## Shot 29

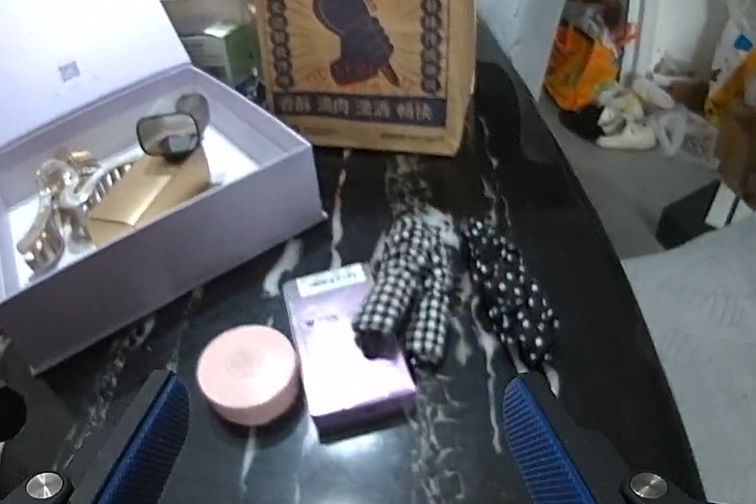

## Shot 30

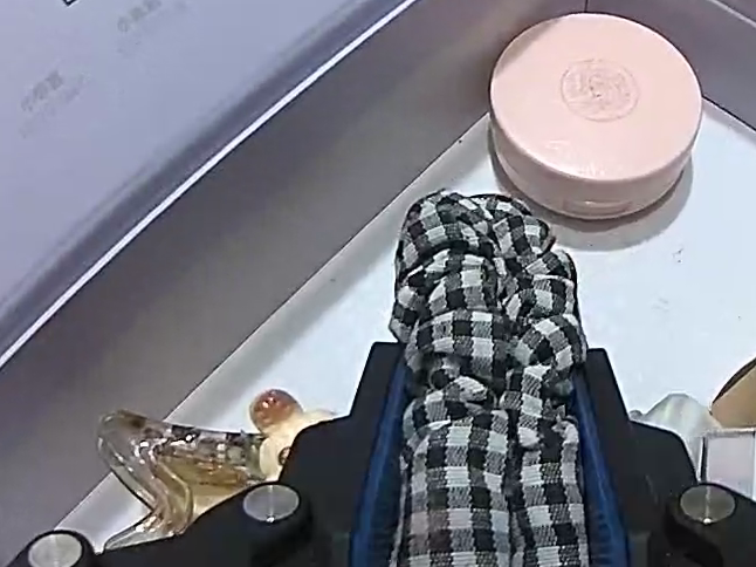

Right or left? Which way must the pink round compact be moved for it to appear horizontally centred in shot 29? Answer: right
